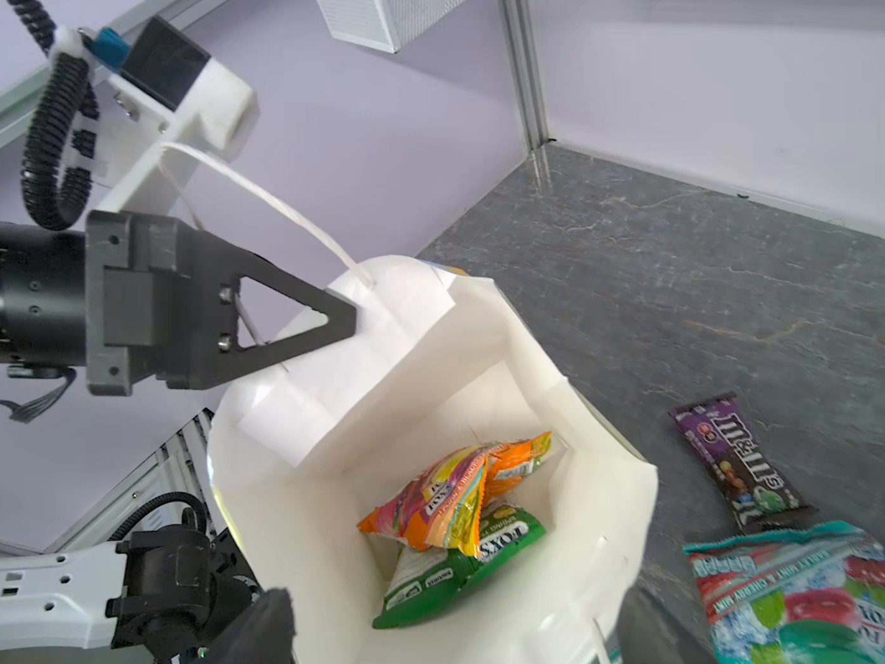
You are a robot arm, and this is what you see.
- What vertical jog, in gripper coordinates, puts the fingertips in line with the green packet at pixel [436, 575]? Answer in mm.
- Move the gripper 182 millimetres down.
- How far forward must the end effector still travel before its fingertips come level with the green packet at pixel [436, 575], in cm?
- Close to 16.1 centimetres.
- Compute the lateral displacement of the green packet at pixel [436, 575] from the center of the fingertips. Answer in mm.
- Best guess: 12 millimetres to the left.
